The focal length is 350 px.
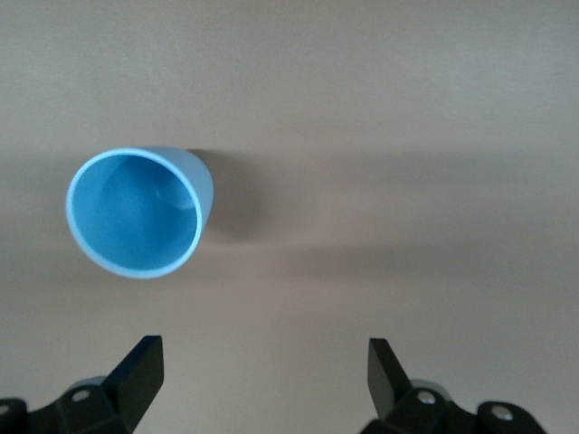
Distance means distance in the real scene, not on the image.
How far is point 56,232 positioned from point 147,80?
161 mm

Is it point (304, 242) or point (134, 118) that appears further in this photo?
point (304, 242)

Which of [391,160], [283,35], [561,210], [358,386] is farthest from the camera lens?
[358,386]

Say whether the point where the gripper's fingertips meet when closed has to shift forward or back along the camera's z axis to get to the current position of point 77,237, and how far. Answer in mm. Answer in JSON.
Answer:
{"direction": "forward", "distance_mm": 43}

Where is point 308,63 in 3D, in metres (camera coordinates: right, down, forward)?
(0.014, -0.125, 0.282)

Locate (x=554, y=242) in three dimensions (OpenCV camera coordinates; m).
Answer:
(0.256, 0.024, 0.338)

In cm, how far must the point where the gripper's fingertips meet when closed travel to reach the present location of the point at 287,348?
21.0

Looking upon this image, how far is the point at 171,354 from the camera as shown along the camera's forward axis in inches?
14.04

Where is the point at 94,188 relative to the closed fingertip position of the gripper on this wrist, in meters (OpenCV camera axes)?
(-0.113, -0.079, 0.054)

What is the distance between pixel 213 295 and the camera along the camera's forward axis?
33.9 cm

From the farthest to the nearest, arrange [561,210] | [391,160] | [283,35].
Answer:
[561,210] > [391,160] > [283,35]

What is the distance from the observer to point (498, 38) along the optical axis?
0.925ft

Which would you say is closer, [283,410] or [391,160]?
[391,160]

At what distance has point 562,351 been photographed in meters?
0.376

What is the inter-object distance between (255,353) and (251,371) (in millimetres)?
23

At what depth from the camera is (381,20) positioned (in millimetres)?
274

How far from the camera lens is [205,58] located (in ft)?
0.909

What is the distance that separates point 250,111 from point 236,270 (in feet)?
0.478

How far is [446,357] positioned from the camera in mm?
372

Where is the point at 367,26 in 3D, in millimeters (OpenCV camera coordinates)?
(60, -152, 275)

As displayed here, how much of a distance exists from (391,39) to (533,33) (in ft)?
0.382

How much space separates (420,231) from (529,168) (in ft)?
0.369

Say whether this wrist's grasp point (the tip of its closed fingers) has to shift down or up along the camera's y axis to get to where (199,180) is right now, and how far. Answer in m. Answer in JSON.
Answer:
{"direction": "up", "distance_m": 0.086}

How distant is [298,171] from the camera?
0.307m

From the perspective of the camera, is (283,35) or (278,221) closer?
(283,35)

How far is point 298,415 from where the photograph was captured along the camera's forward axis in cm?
38.7

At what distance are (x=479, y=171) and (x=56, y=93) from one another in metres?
0.365
